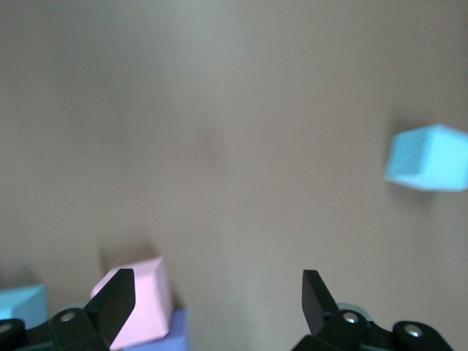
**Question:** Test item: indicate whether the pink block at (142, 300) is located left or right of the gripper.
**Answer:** left

